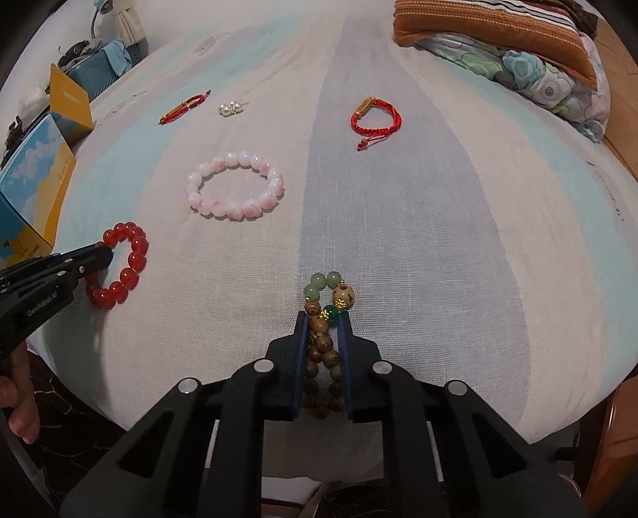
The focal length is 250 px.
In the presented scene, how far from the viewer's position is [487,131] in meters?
0.225

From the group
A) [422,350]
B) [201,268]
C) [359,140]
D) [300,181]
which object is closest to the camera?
[422,350]

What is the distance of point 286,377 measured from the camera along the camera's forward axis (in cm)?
7.4

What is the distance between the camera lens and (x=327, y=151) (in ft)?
0.609

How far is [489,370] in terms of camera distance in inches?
4.15

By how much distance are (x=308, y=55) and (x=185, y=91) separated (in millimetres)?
278

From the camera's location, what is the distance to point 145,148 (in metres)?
0.209

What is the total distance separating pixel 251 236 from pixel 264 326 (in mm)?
58

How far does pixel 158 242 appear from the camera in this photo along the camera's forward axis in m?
0.146

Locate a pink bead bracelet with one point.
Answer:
(235, 185)

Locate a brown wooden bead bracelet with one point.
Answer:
(316,310)

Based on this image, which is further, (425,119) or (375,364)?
(425,119)

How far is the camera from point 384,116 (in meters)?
0.218

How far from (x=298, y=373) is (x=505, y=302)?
133 millimetres

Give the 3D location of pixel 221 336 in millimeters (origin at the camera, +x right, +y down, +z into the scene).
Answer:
(-55, 40, 118)

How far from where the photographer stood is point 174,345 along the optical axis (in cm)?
11.4

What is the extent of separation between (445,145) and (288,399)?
0.239 meters

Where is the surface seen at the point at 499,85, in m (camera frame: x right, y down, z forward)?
(0.493, -0.493, 0.426)

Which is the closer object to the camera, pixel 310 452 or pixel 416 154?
pixel 310 452
